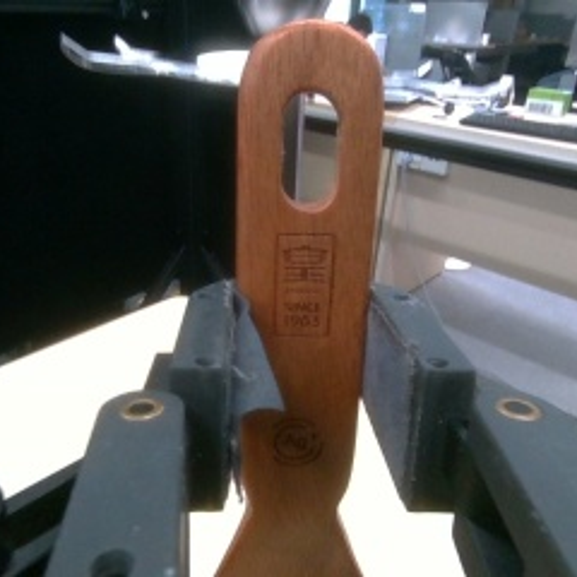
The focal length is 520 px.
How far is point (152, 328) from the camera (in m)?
0.728
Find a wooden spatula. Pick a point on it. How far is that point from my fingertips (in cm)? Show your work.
Where the fingertips would meet: pixel (290, 318), depth ≈ 11.2 cm
Wooden spatula: pixel (304, 246), depth ≈ 9.2 cm
Ahead = object depth - fingertip depth = 9.2 - 11.2 = -2.0 cm
Right of the fingertips ≈ 0.1 cm
Down from the fingertips ≈ -1.4 cm
Straight-line distance = √(ahead² + right² + down²) = √((-2.0)² + 0.1² + (-1.4)²) = 2.4 cm
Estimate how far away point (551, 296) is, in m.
2.202
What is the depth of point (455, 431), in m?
0.074
